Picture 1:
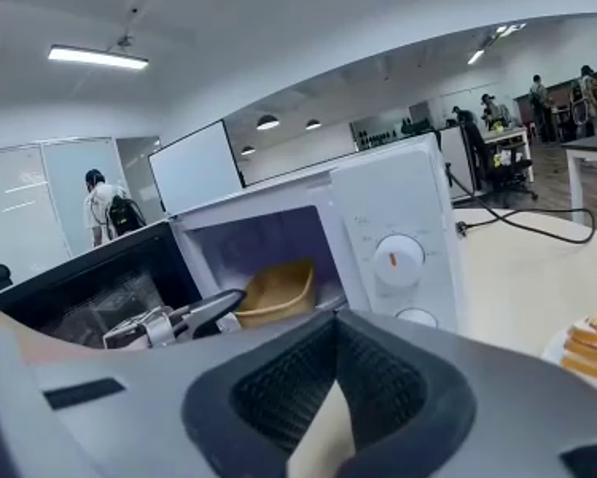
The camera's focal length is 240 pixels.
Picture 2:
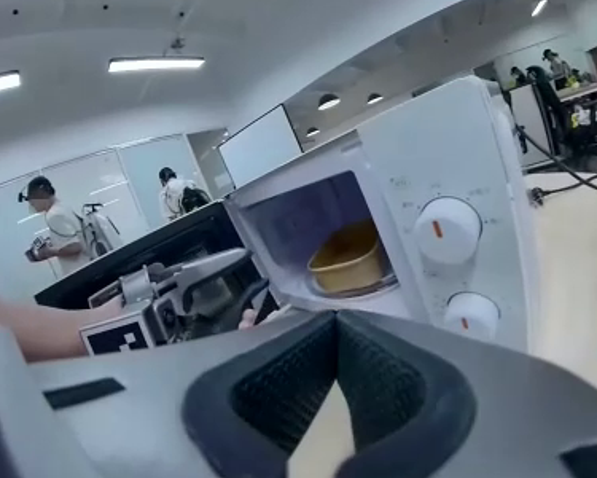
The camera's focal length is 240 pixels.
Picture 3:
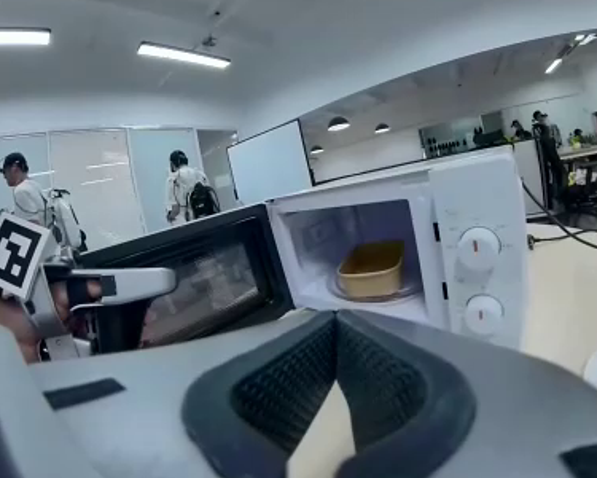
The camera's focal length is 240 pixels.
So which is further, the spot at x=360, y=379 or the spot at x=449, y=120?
the spot at x=449, y=120
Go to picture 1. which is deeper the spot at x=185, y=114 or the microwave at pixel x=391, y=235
the spot at x=185, y=114
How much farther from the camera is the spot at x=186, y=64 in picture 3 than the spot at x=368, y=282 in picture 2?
260 centimetres
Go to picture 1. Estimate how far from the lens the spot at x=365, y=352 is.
9 centimetres
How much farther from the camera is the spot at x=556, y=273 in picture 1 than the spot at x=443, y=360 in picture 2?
18 centimetres
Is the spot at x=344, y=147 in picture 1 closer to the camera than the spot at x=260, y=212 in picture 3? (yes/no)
no
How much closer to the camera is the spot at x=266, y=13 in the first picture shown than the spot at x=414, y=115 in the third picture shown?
96 centimetres
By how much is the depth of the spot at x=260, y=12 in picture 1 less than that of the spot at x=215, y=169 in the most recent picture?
173 centimetres
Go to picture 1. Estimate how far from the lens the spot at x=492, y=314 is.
26 centimetres
